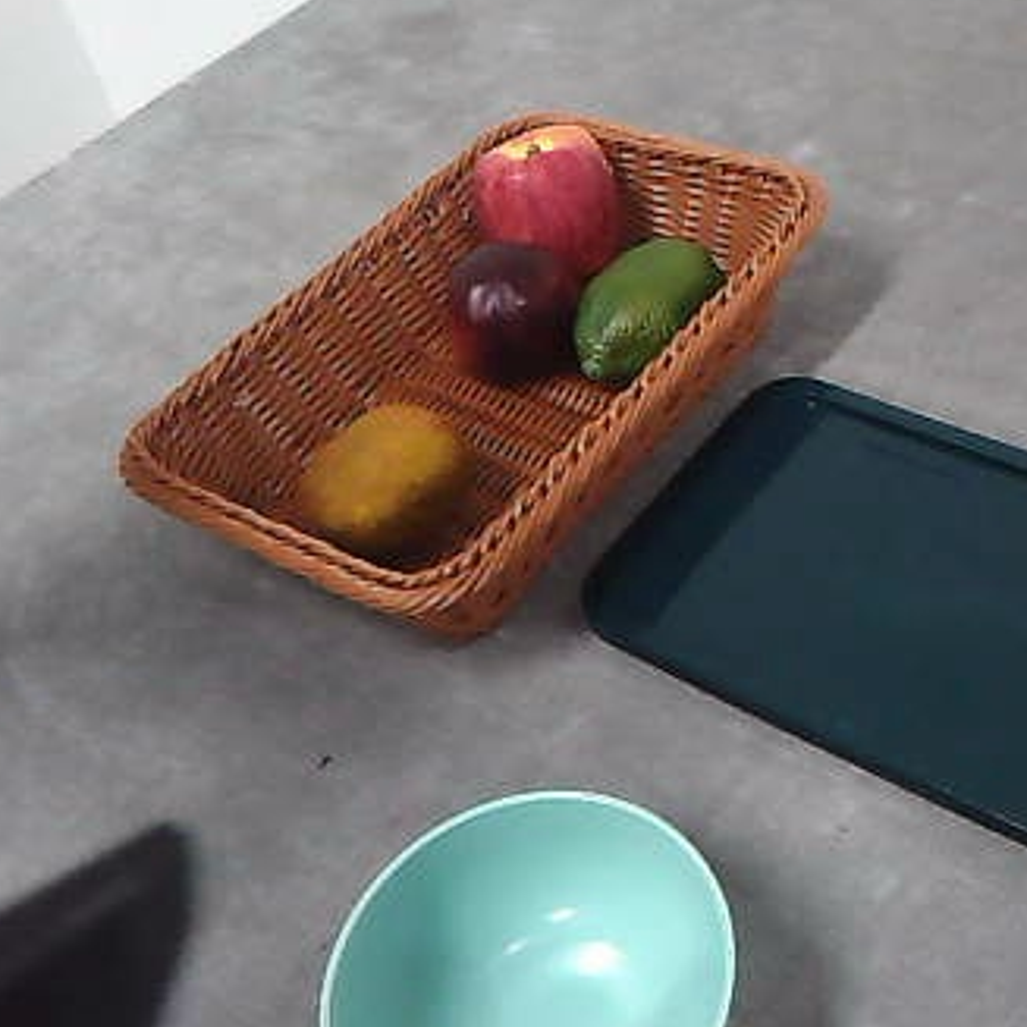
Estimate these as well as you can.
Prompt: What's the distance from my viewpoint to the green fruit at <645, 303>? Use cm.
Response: 60.1

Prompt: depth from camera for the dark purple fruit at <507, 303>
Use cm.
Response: 61.4

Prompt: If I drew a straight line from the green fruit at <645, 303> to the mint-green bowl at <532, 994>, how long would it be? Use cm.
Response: 28.7

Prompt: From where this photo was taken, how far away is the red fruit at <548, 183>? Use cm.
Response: 64.5

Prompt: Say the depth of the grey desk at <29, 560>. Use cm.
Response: 63.5

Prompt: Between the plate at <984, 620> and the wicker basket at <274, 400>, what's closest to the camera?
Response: plate

